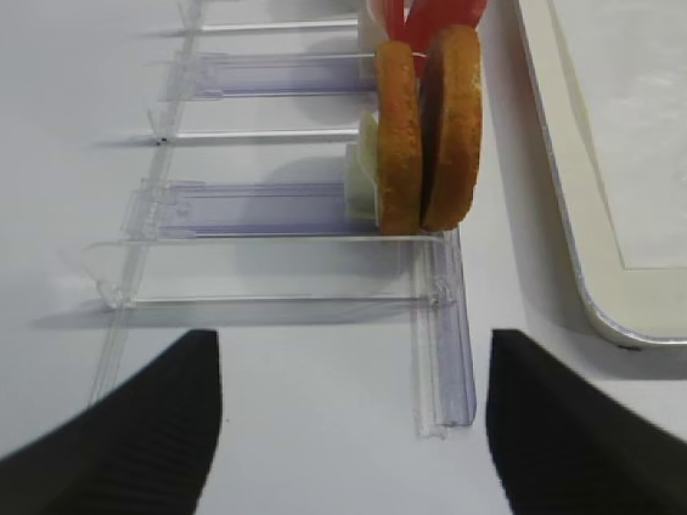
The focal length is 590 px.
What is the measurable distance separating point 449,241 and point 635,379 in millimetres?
112

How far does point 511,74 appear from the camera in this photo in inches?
15.56

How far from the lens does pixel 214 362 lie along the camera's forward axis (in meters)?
0.12

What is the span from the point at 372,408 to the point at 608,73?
0.27 meters

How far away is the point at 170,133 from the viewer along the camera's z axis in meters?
0.39

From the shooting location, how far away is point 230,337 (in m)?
0.31

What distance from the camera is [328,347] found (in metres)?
0.30

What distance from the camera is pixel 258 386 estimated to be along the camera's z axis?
0.954 feet

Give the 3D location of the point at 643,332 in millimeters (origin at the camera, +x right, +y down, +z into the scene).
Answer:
(146, 36, 291)

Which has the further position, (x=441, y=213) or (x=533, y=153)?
(x=533, y=153)

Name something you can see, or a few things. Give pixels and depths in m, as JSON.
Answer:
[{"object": "bun halves", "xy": [431, 129], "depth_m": 0.274}]

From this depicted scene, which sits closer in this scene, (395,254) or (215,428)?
(215,428)

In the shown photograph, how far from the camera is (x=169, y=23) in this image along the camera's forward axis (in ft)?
1.46

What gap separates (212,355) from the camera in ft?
0.38

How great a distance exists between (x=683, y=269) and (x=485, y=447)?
0.469ft

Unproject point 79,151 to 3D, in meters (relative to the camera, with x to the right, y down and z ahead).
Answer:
(-0.167, -0.068, 0.381)

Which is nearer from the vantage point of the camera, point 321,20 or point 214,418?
point 214,418

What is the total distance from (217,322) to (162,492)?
0.22 m
